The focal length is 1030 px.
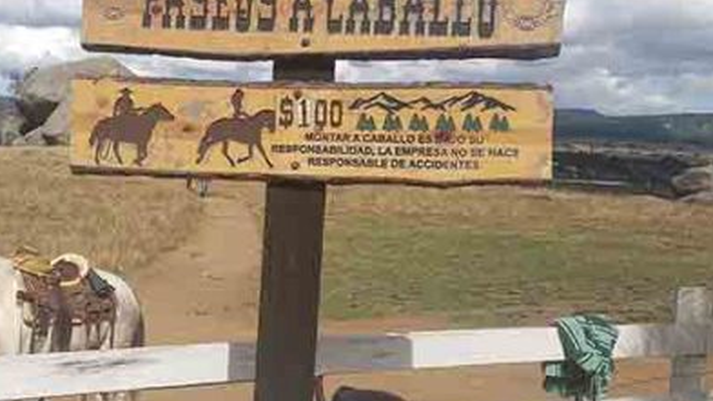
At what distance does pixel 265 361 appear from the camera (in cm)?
448

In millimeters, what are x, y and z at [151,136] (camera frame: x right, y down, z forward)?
(-857, -266, 4249)

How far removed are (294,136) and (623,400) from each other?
9.92 ft

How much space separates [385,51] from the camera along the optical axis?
4.24 metres

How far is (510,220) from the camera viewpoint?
3291 centimetres

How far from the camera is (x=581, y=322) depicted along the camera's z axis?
5972 millimetres

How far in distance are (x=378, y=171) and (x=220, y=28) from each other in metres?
0.88

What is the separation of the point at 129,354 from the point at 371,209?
98.4ft

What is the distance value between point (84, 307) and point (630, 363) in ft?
24.5

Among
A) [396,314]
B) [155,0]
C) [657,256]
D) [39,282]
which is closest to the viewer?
[155,0]

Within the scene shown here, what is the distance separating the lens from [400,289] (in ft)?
60.5

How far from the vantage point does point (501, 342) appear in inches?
226

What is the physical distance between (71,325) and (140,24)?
10.6 ft

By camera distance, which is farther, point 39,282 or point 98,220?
point 98,220

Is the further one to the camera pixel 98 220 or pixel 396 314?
pixel 98 220

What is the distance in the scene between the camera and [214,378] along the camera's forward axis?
4887 millimetres

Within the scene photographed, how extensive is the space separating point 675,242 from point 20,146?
27.2m

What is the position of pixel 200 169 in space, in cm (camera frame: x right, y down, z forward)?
(-65, -13, 423)

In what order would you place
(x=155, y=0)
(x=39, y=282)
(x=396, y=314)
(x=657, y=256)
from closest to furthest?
1. (x=155, y=0)
2. (x=39, y=282)
3. (x=396, y=314)
4. (x=657, y=256)

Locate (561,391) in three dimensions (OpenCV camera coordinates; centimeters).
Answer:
(114, 107, 602)

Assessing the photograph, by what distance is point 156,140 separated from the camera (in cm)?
426

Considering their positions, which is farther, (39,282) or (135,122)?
(39,282)

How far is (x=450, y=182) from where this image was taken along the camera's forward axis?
14.1 feet
